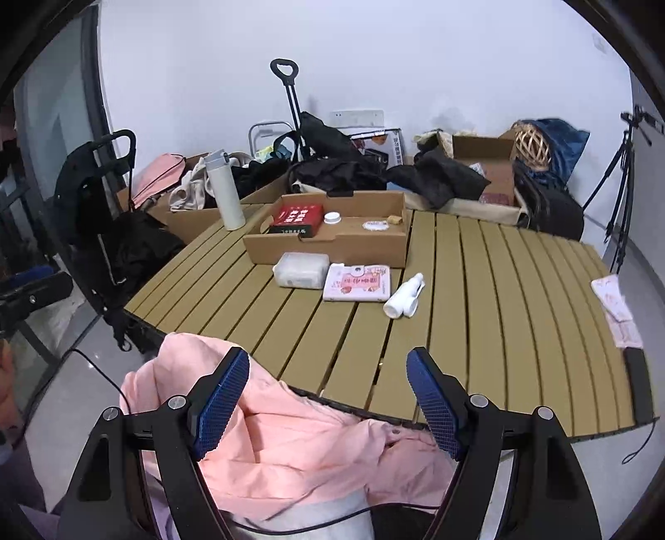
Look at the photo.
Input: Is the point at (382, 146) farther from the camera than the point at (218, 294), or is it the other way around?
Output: The point at (382, 146)
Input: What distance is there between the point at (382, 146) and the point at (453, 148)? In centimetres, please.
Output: Approximately 40 cm
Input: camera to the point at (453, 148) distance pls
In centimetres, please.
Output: Approximately 63 cm
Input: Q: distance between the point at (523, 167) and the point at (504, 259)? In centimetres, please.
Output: Approximately 59 cm
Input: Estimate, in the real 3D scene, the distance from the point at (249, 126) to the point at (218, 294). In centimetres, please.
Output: Approximately 115 cm
